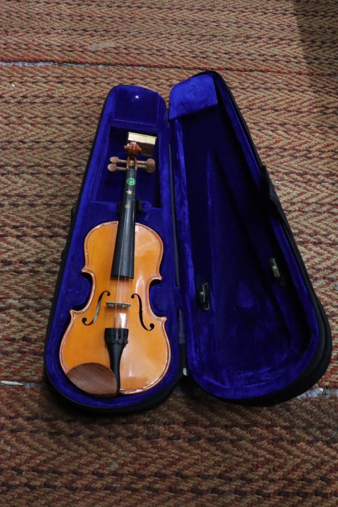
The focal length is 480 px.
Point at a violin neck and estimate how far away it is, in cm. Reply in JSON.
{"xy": [126, 230], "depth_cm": 82.8}
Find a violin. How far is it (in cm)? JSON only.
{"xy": [120, 298], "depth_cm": 77.9}
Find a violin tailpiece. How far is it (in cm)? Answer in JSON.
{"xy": [115, 348], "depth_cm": 72.9}
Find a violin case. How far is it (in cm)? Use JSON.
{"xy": [204, 254], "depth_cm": 88.9}
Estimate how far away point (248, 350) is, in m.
0.808
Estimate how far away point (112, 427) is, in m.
0.828
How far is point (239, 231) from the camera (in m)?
0.894
